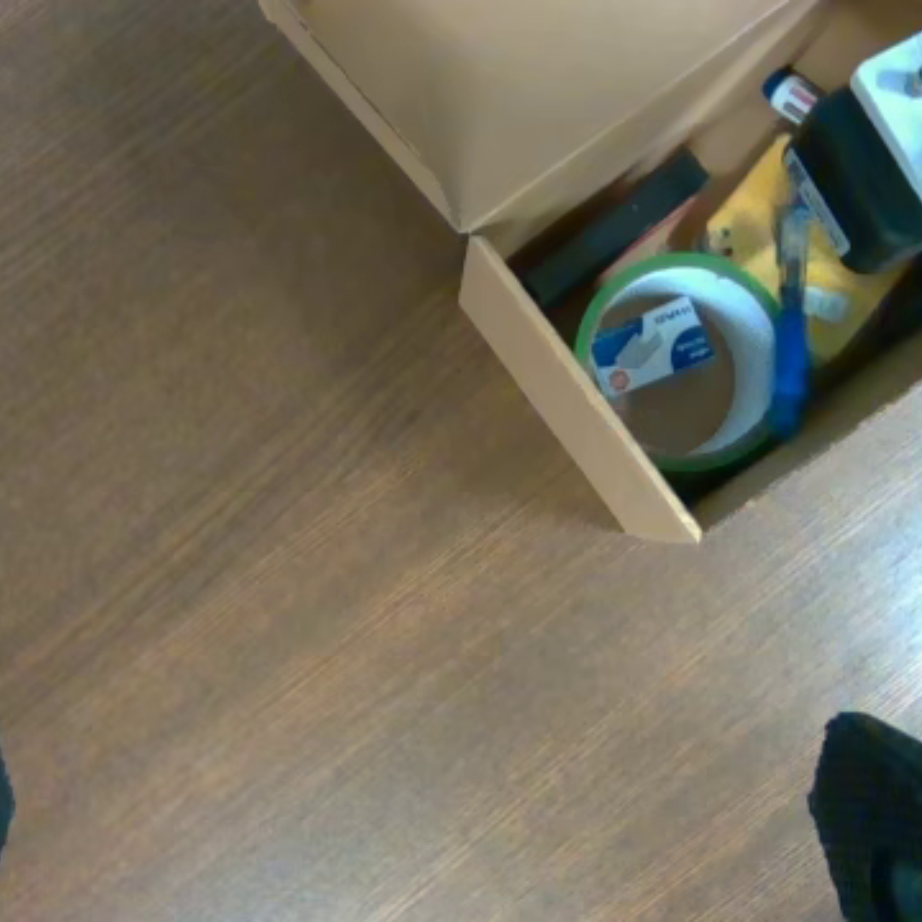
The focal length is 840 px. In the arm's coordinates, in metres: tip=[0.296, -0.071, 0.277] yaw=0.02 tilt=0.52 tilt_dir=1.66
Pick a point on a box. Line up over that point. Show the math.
Box: at (526, 101)
Spot straight below the gripper: (443, 576)
Error right in the picture ≈ 0.030 m
Error up in the picture ≈ 0.175 m
Picture right, in the arm's axes = (cos(yaw), sin(yaw)) = (cos(0.02), sin(0.02)) = (1.000, 0.020)
Picture up, in the arm's axes = (-sin(yaw), cos(yaw)) = (-0.020, 1.000)
Move = error right × picture right + error up × picture up = 0.030 × (1.000, 0.020) + 0.175 × (-0.020, 1.000) = (0.026, 0.176) m
Goal = tip + move = (0.296, -0.071) + (0.026, 0.176) = (0.322, 0.105) m
Length of the move = √(0.026² + 0.176²) = 0.178 m
Lined up already (within 0.02 m)? 0.178 ≥ 0.02, so no
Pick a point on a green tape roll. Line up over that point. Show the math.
Green tape roll: at (695, 277)
Spot straight below the gripper: (443, 576)
Error right in the picture ≈ 0.105 m
Error up in the picture ≈ 0.128 m
Picture right, in the arm's axes = (cos(yaw), sin(yaw)) = (cos(0.02), sin(0.02)) = (1.000, 0.020)
Picture up, in the arm's axes = (-sin(yaw), cos(yaw)) = (-0.020, 1.000)
Move = error right × picture right + error up × picture up = 0.105 × (1.000, 0.020) + 0.128 × (-0.020, 1.000) = (0.102, 0.130) m
Goal = tip + move = (0.296, -0.071) + (0.102, 0.130) = (0.398, 0.059) m
Length of the move = √(0.102² + 0.130²) = 0.165 m
Lined up already (within 0.02 m)? 0.165 ≥ 0.02, so no
